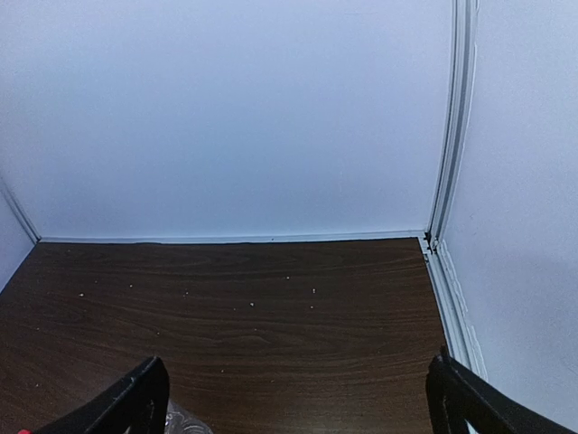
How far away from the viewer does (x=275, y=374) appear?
0.417 metres

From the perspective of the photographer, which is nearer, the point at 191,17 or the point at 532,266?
the point at 532,266

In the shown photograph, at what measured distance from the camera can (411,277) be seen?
536mm

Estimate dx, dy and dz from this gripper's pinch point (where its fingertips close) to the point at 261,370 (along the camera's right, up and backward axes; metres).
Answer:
(-0.050, -0.181, -0.332)

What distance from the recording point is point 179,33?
43.5 cm

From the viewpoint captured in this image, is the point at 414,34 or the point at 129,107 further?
the point at 129,107

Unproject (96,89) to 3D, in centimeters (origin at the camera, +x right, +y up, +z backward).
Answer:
(-40.0, 25.5, -49.6)

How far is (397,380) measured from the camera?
38.4cm

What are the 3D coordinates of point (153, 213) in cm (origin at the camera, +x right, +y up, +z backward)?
(-33.1, 0.3, -67.2)

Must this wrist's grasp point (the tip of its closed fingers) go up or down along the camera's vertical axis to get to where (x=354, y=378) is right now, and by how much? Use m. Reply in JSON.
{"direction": "down", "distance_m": 0.183}

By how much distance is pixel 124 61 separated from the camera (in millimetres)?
464

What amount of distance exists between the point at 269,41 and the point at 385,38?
7.35 inches

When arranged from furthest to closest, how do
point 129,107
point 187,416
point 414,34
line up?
point 129,107 > point 414,34 > point 187,416

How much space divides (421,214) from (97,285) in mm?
740

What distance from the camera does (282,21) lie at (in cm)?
41.9

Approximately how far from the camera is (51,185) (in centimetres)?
65.0

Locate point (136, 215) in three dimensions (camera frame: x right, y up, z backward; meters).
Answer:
(-0.381, -0.001, -0.681)

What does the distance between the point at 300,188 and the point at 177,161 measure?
25.6 centimetres

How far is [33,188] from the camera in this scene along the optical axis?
2.168 ft

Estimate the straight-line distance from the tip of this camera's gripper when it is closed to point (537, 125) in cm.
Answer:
35.7

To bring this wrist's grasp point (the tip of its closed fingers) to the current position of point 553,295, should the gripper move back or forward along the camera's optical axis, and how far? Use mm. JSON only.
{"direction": "forward", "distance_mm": 145}

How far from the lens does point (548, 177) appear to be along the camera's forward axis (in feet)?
0.822

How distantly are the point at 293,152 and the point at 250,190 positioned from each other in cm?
12.1

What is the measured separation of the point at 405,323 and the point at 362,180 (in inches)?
10.93

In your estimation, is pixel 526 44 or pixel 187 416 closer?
pixel 526 44

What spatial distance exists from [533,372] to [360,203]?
1.461 feet

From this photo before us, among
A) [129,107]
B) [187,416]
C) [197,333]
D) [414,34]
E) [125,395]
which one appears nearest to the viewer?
[125,395]
